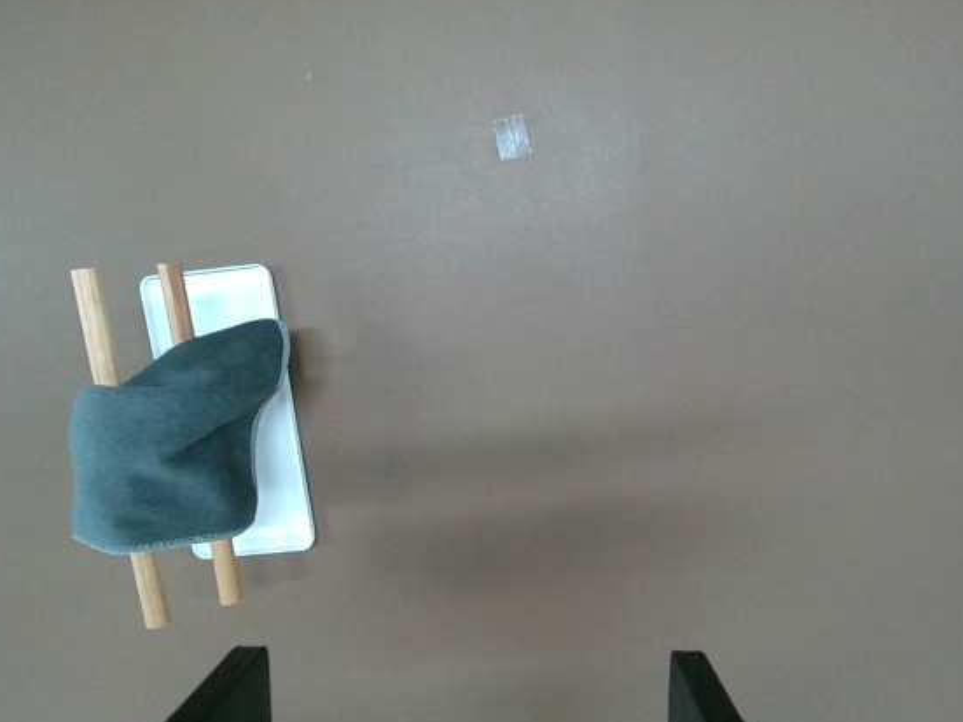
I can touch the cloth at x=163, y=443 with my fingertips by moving 214 mm to the left, 15 mm up and 265 mm forward.
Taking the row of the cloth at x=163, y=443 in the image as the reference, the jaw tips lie below it.
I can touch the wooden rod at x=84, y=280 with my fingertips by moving 258 mm to the left, 117 mm up and 263 mm forward.
